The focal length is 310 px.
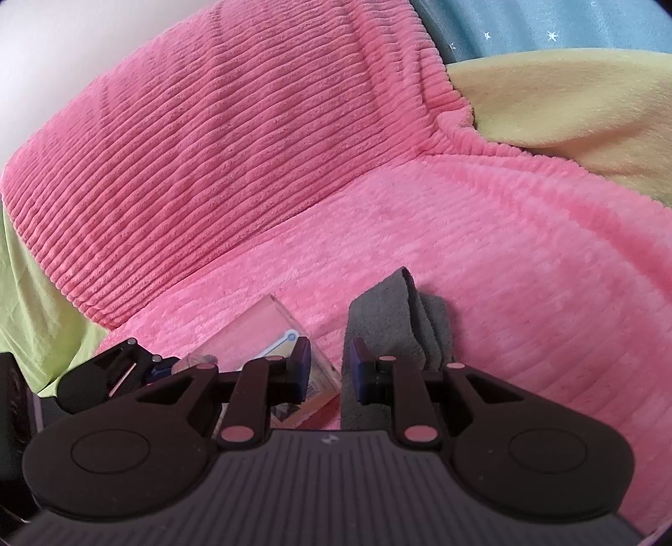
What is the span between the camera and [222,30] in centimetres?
34.7

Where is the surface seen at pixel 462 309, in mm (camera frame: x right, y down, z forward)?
(94, 24, 214)

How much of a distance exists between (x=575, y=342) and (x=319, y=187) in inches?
16.66

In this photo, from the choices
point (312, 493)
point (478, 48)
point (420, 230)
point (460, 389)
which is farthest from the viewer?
point (478, 48)

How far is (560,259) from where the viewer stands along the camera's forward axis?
20.1 cm

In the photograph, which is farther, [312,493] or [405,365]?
[405,365]

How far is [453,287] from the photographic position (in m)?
0.24

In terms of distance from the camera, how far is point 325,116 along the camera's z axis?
0.44m

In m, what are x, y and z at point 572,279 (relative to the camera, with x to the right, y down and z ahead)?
(0.176, 0.002, 0.182)

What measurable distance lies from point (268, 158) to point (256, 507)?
0.47 m

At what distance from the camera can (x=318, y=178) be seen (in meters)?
0.48

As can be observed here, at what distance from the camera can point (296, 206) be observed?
49.0cm

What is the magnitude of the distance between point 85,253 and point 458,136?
0.64 metres

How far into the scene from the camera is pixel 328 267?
1.125ft

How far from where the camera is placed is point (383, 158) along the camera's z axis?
1.625 ft

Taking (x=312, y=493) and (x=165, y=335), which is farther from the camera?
(x=165, y=335)

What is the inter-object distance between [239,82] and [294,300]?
333 mm

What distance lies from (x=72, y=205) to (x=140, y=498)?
21.35 inches

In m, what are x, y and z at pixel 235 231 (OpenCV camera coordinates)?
(-0.156, -0.072, 0.474)

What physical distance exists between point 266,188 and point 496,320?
1.254 ft

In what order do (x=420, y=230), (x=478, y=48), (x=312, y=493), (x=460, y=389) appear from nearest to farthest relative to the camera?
1. (x=312, y=493)
2. (x=460, y=389)
3. (x=420, y=230)
4. (x=478, y=48)

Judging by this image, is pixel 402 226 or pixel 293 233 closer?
pixel 402 226

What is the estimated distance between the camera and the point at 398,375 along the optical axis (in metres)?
0.09
